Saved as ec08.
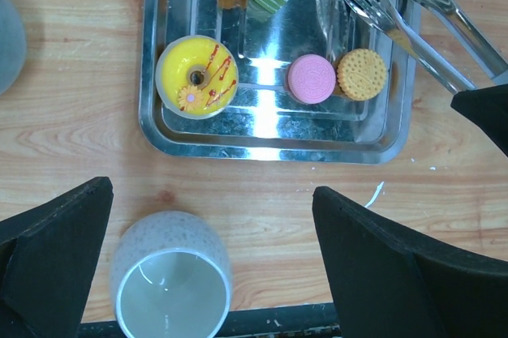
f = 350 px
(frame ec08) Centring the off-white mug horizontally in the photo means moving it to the right.
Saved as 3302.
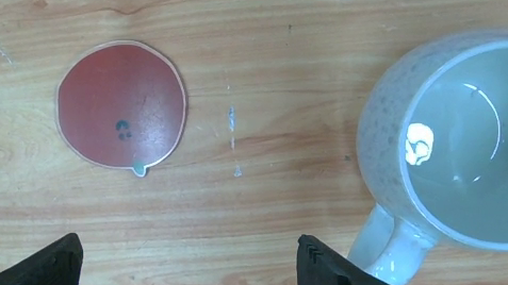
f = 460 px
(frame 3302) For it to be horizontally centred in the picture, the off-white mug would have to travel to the left.
